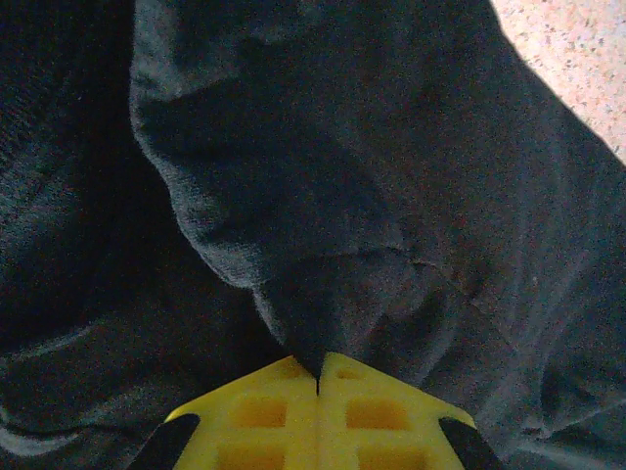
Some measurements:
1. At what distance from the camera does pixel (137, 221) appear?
Roughly 9.5 cm.
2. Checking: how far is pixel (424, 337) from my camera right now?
Roughly 14.8 cm.
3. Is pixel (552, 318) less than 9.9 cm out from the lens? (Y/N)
N.
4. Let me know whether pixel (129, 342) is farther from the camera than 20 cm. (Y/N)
N.
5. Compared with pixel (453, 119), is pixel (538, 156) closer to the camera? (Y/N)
N.
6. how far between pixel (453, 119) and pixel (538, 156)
Roughly 4.8 cm.
